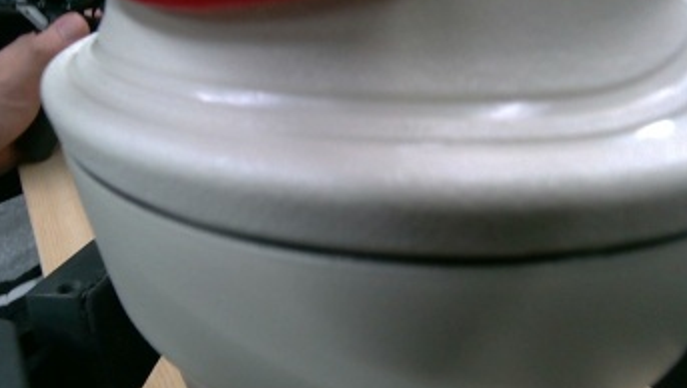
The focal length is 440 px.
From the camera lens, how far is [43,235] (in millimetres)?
278

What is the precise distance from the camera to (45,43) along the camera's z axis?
275 millimetres

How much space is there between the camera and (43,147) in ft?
1.098

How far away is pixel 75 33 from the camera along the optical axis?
0.278m

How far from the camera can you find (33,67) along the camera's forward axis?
11.03 inches
